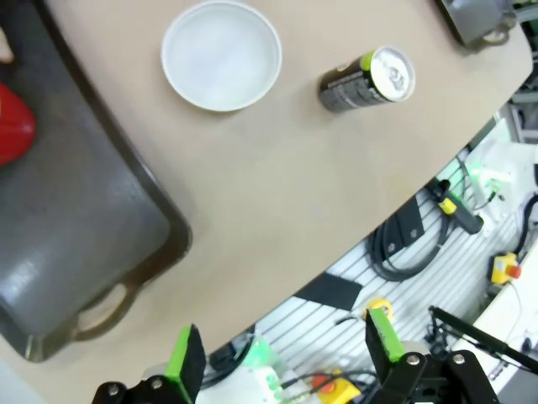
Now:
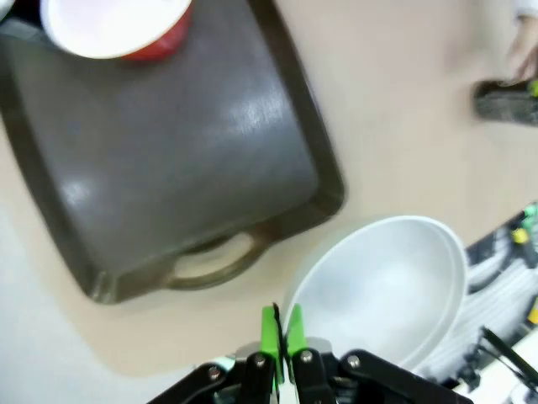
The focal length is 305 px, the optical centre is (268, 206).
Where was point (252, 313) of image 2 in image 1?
[156, 350]
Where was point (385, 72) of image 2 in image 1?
[209, 104]
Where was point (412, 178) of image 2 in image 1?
[266, 195]
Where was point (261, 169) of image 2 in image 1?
[116, 226]
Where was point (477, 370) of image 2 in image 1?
[447, 348]
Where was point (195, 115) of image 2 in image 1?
[54, 195]
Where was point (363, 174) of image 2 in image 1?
[211, 206]
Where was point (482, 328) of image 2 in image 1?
[431, 309]
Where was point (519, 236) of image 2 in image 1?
[448, 207]
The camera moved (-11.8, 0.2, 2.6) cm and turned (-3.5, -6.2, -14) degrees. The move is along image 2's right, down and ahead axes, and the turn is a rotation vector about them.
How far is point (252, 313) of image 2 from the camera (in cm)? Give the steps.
Match in image 1: (156, 350)
Lens distortion: too large to triangulate
Estimated depth ~ 32.5 cm
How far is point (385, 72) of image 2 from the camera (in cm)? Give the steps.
Match in image 1: (209, 104)
Lens distortion: too large to triangulate
Estimated depth ~ 27.4 cm
